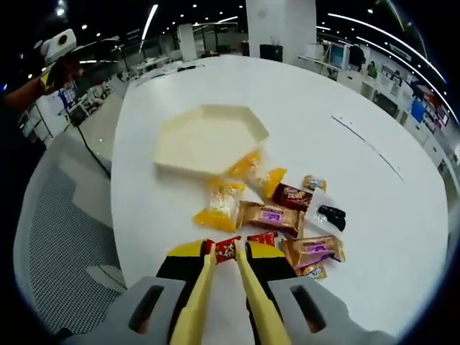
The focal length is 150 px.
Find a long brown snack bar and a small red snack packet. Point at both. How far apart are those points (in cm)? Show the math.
Long brown snack bar: pixel (270, 217), depth ≈ 16.8 cm
Small red snack packet: pixel (226, 251), depth ≈ 12.7 cm
Gap in the image plane ≈ 5.6 cm
Depth gap = 16.8 - 12.7 = 4.1 cm
Distance = √(gap in the image plane² + depth gap²) = √(5.6² + 4.1²) = 6.9 cm
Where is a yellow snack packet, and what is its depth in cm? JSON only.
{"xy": [219, 215], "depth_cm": 17.7}
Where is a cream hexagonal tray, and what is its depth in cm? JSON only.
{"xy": [210, 136], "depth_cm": 29.7}
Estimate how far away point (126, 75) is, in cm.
417.5
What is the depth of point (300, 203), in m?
0.180
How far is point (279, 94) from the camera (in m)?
0.440
